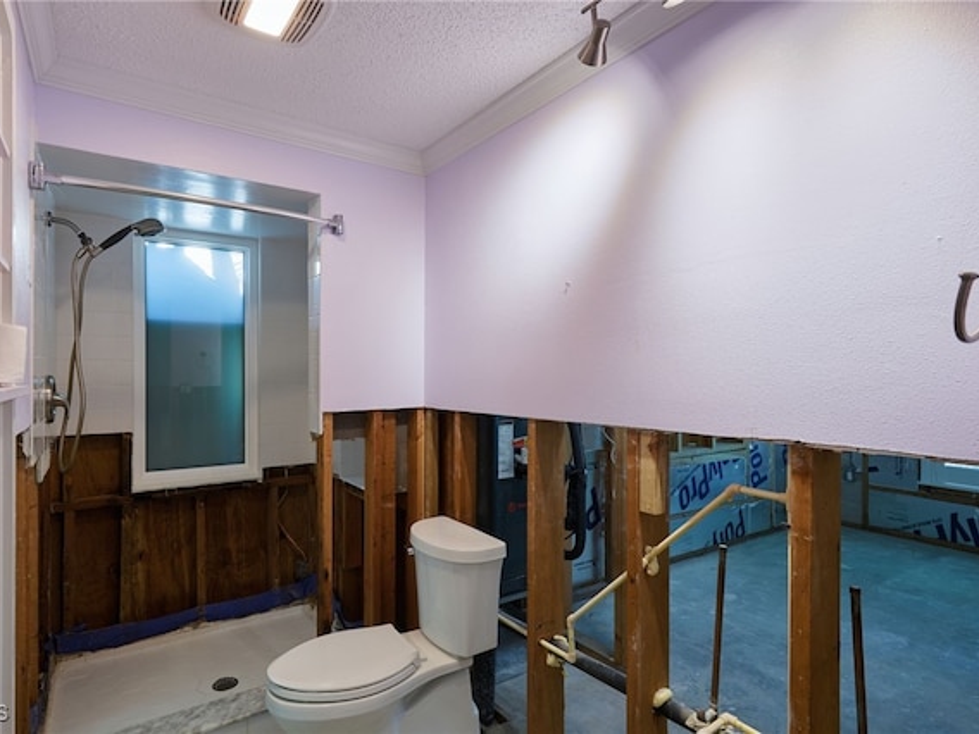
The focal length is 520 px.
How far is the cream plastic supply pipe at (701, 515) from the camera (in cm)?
140.5
